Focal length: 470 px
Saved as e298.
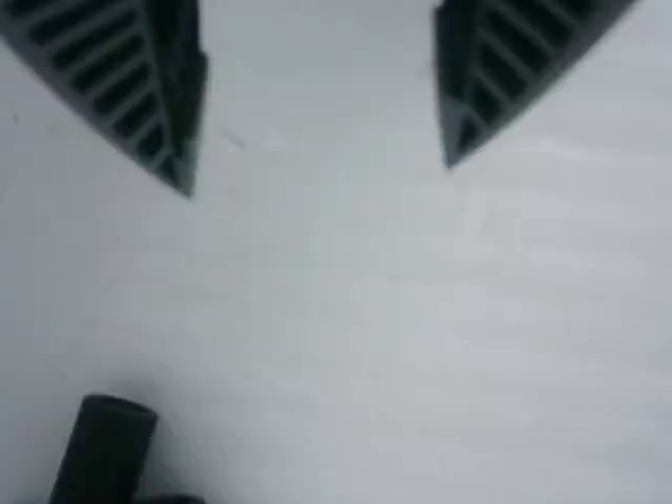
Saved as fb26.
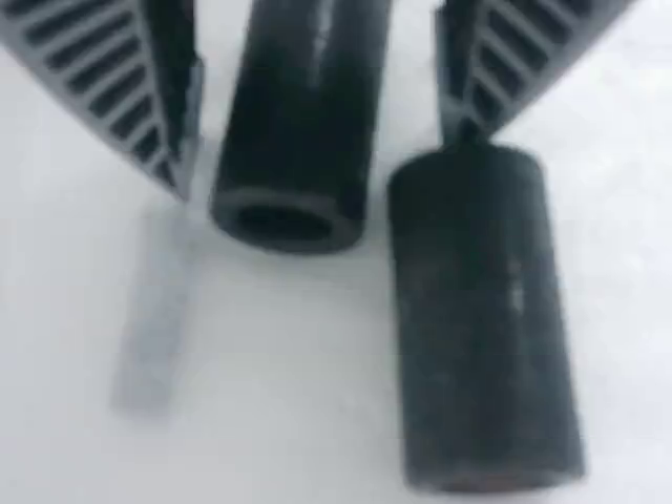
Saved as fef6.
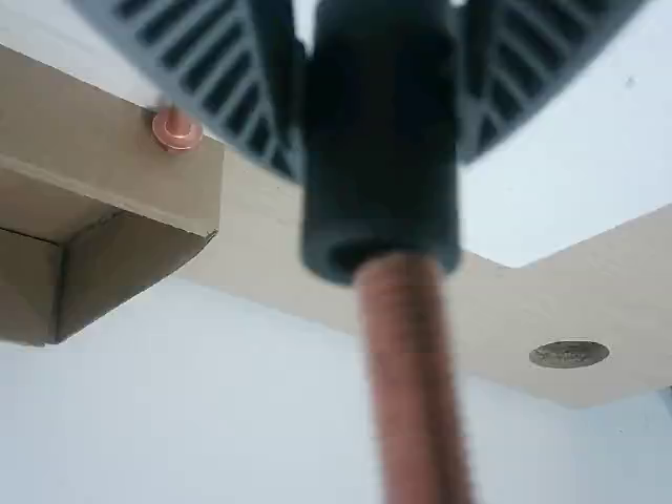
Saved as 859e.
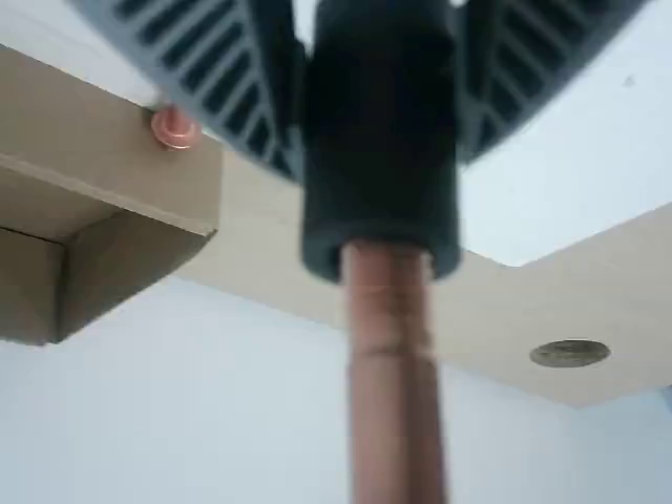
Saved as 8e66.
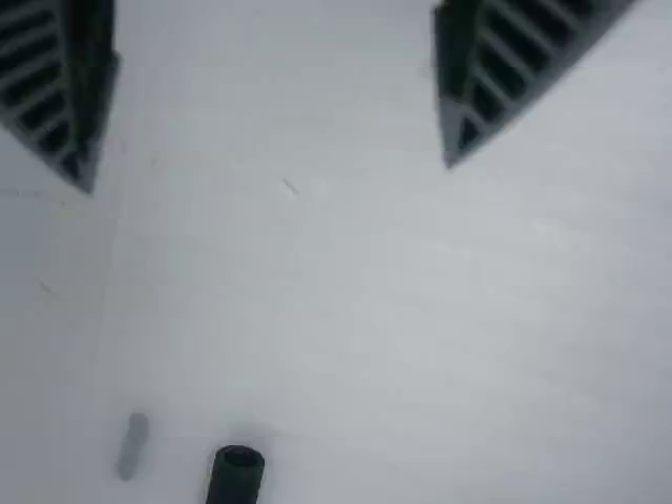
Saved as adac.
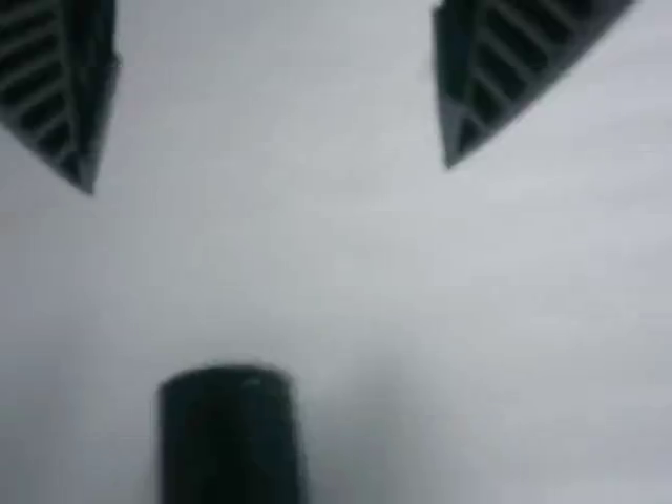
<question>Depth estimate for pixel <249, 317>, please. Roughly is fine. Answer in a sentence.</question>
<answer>It's roughly 17 cm from the lens.</answer>
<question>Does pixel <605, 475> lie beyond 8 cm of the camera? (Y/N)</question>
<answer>Y</answer>
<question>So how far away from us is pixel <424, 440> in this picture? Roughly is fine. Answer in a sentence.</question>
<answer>Its depth is about 18 cm.</answer>
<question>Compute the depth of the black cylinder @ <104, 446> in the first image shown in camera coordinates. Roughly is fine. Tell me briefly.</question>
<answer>20 cm or so.</answer>
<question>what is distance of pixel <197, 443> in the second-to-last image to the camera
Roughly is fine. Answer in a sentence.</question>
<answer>I'd say 29 cm.</answer>
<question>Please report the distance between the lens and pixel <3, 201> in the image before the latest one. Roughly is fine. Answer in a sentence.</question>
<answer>It's roughly 35 cm from the lens.</answer>
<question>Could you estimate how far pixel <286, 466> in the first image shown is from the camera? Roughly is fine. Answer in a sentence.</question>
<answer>The depth is 25 cm.</answer>
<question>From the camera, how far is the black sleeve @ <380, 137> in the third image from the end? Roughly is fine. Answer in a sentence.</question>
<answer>It's about 10 cm away.</answer>
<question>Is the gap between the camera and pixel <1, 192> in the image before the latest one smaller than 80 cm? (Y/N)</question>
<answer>Y</answer>
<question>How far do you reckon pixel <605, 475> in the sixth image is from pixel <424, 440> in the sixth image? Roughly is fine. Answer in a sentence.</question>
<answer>I get 7 cm.</answer>
